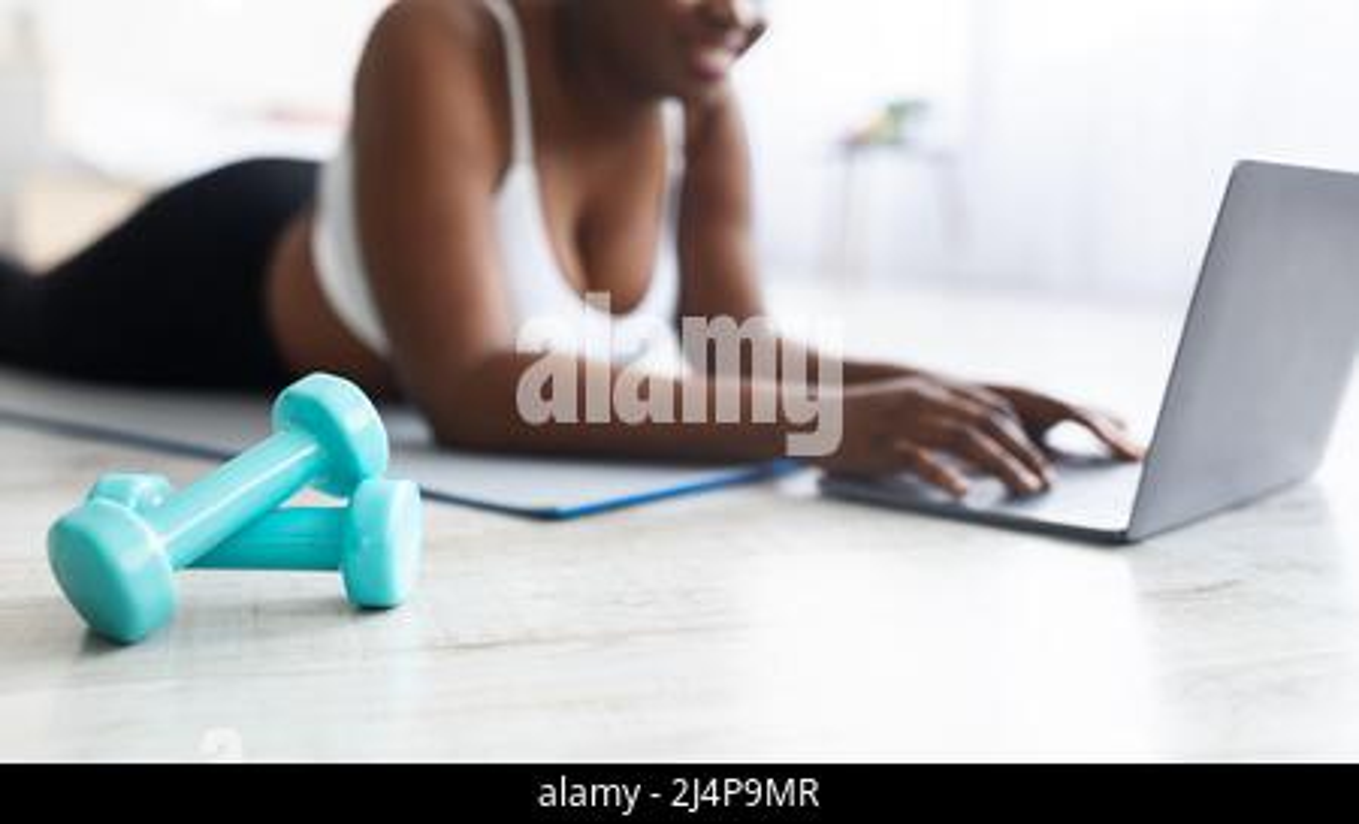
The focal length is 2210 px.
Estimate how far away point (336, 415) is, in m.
1.080
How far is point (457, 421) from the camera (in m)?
1.429
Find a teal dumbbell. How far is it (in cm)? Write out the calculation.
Pixel: (212, 508)
Endpoints: (70, 599), (372, 408)
Apparent span = sqrt((372 - 70)^2 + (599 - 408)^2) = 357 px
True span ≈ 16.8 cm
Depth = focal length * true span / apparent span = 2210 * 16.8 / 357 = 104.0 cm
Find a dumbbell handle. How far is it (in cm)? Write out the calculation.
Pixel: (234, 496)
Endpoints: (164, 541), (318, 445)
Apparent span = sqrt((318 - 164)^2 + (541 - 445)^2) = 181 px
True span ≈ 8.7 cm
Depth = focal length * true span / apparent span = 2210 * 8.7 / 181 = 106.2 cm
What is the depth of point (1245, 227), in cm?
118.6
